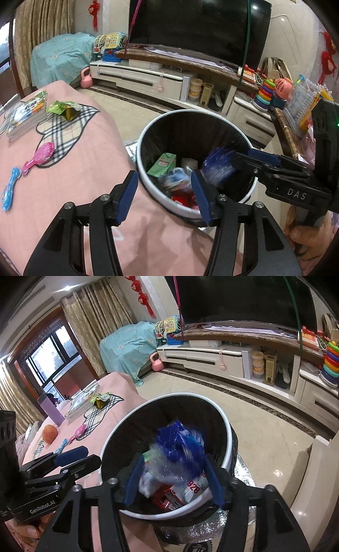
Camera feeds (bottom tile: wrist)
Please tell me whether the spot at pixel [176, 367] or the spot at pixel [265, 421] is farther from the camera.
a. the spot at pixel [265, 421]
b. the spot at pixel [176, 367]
b
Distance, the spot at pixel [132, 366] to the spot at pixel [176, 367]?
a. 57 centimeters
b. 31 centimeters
a
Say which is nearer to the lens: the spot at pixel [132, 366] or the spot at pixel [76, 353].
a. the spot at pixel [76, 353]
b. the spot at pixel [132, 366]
b
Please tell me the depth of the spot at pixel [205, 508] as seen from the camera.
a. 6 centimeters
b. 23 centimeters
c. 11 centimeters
c
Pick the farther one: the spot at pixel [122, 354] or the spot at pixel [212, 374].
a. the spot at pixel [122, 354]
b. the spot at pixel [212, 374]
a
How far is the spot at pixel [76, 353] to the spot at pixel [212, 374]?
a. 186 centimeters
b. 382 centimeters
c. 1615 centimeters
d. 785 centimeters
b
